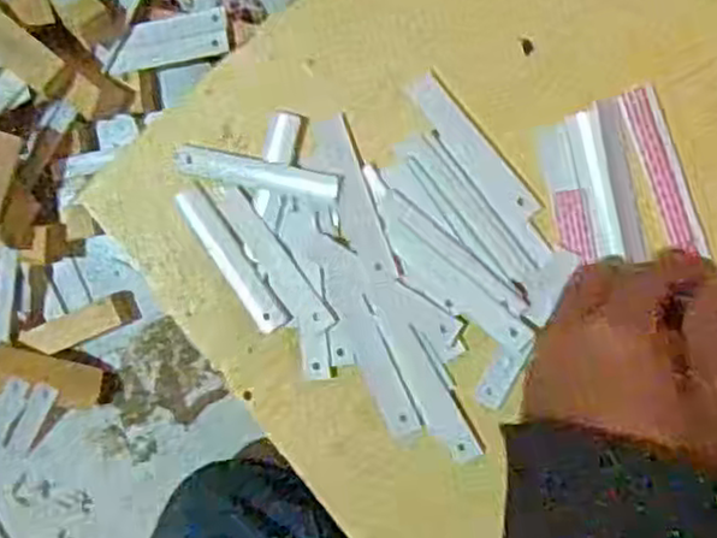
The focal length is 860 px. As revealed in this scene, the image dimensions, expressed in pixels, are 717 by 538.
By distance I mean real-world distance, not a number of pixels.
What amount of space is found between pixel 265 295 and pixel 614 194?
17.1cm

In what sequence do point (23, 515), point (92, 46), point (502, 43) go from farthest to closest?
point (23, 515)
point (92, 46)
point (502, 43)

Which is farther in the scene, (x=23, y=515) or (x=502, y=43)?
(x=23, y=515)

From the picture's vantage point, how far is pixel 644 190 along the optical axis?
39.9 cm

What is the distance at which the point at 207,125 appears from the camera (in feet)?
1.377

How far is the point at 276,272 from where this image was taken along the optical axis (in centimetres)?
42.1

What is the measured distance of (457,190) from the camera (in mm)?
410

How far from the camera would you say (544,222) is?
406mm

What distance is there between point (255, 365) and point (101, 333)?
0.605 ft

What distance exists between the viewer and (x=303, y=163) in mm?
412

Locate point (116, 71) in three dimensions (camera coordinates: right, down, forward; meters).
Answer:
(-0.155, -0.126, 0.532)

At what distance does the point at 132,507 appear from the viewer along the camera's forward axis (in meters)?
0.599

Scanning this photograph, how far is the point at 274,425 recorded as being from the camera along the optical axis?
0.433 metres

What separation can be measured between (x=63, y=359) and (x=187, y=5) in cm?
24.8

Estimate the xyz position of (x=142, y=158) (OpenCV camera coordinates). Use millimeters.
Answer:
(-108, -56, 421)

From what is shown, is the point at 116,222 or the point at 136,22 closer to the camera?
the point at 116,222

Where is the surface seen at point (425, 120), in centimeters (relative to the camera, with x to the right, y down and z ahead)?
(3.1, -7.1, 40.8)

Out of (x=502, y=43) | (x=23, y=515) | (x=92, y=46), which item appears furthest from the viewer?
(x=23, y=515)

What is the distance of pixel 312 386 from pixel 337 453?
0.116 feet

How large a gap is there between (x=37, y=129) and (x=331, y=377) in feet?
0.869

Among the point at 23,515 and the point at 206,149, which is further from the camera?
the point at 23,515

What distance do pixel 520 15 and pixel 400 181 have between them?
96mm

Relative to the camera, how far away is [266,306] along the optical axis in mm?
422
